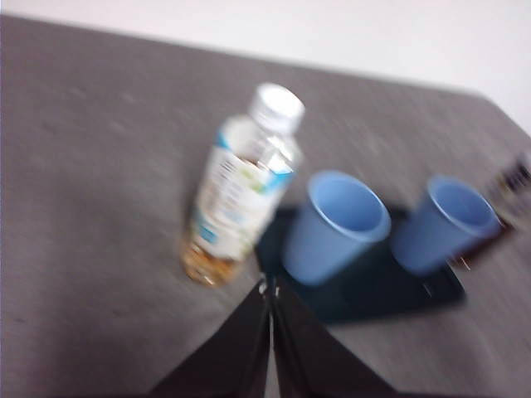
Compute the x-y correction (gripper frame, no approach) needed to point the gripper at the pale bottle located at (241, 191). You'd move 2.3 centimeters left and 2.1 centimeters down.
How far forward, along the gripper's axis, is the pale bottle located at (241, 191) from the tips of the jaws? Approximately 15.8 centimeters.
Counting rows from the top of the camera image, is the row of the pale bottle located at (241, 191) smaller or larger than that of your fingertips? The row number is smaller for the pale bottle located at (241, 191).
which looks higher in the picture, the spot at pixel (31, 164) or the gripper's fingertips In the picture, the spot at pixel (31, 164) appears higher than the gripper's fingertips.
